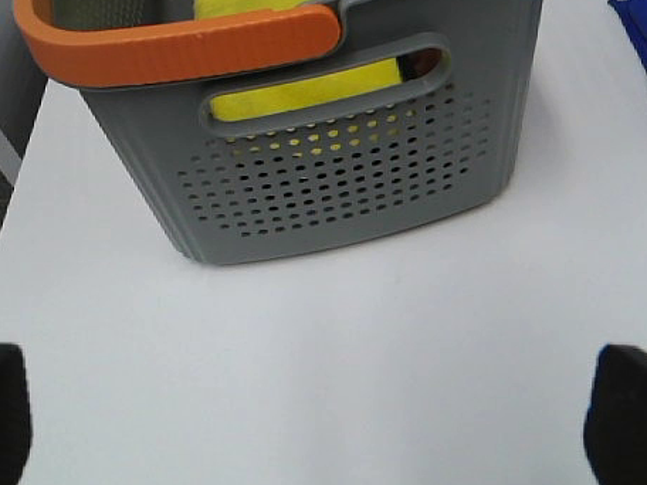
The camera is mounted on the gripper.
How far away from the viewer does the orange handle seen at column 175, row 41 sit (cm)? 27.3
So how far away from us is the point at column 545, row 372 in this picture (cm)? 36.6
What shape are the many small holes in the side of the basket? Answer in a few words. Small rounded ovals
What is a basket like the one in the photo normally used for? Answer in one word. Carrying
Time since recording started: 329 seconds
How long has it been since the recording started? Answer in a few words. 329 seconds
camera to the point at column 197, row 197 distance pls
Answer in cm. 36.5
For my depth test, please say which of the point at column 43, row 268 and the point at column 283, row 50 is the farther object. point at column 43, row 268
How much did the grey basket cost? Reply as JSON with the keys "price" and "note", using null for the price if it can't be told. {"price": null, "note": "The photo doesn't show what the basket cost."}
